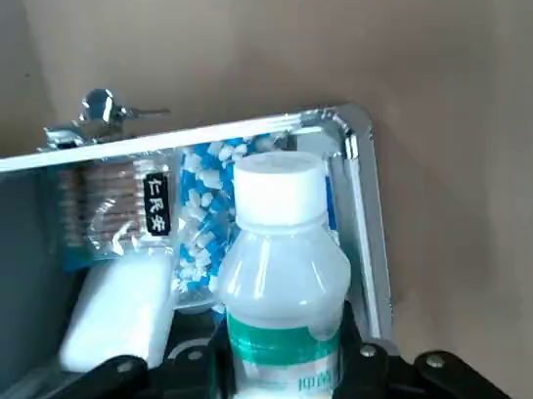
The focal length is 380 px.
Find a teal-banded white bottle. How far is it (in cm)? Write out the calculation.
Pixel: (284, 285)
Endpoints: (218, 290), (349, 273)
Span in the image = √((349 − 218)² + (290 − 273)²) = 132 px
Actual span ≈ 4.1 cm
Distance from the camera = focal length × actual span ÷ span in the image = 380 × 4.1 ÷ 132 = 11.8 cm
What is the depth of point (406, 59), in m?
0.241
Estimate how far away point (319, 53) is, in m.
0.251
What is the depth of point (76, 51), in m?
0.284
